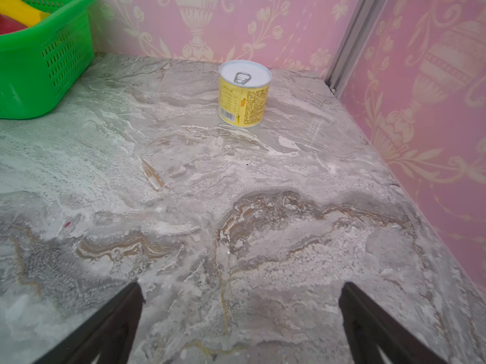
Q: For alignment with the can, what lateral step should the arm take in cm?
A: Approximately 0.7 cm right.
Q: Compute the distance along the gripper's forward axis from the finger tips to the can. Give it in cm.
A: About 22.8 cm along the axis.
Q: In the wrist cam view, is the can up or down from where the gripper points, and by how much in cm?
A: The can is 6.0 cm up.
